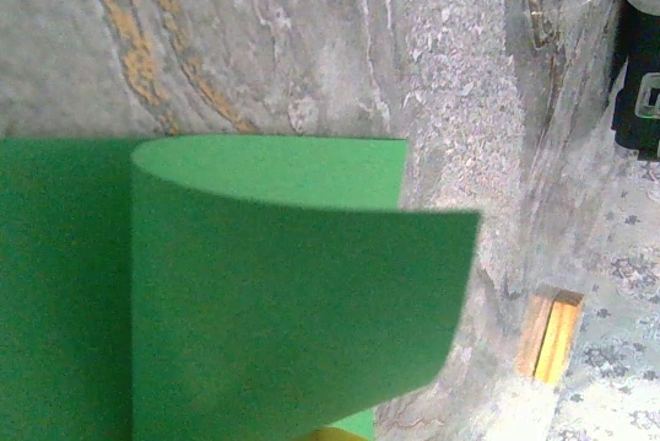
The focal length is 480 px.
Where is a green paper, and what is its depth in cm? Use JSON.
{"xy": [297, 301], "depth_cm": 6.0}
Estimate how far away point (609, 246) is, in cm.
58.2
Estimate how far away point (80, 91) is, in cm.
4.5
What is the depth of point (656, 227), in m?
0.553
